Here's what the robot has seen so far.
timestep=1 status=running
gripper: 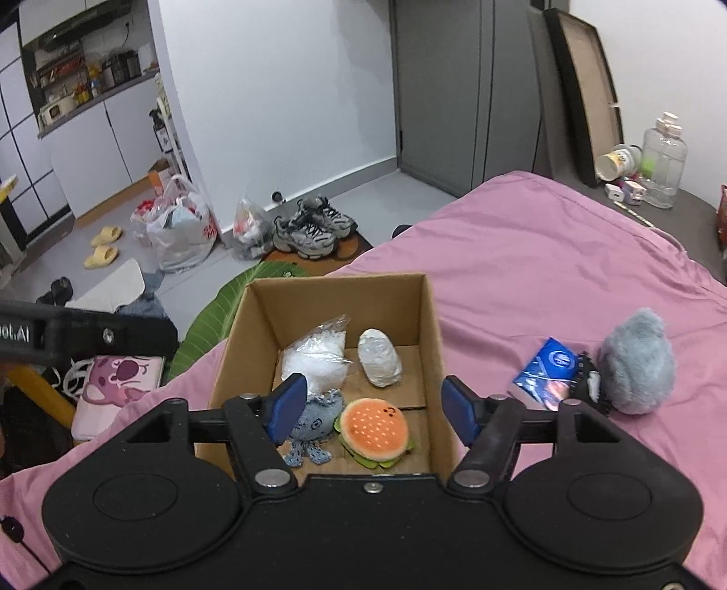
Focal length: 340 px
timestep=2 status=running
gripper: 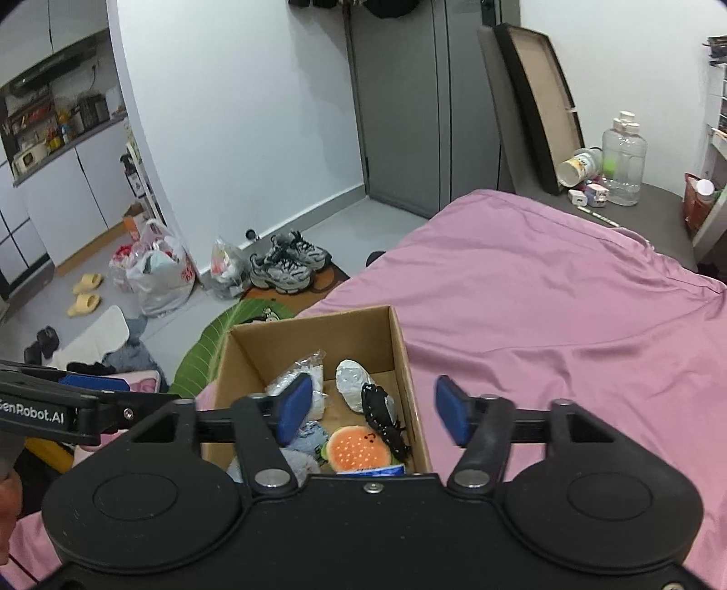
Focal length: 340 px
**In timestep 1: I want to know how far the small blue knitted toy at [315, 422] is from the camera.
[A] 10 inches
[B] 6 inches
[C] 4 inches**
A

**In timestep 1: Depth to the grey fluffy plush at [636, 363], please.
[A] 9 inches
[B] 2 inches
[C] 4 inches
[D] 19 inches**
A

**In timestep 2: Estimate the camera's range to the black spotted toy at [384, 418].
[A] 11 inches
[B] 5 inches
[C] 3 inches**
A

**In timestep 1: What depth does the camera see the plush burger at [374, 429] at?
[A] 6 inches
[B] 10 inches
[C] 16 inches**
B

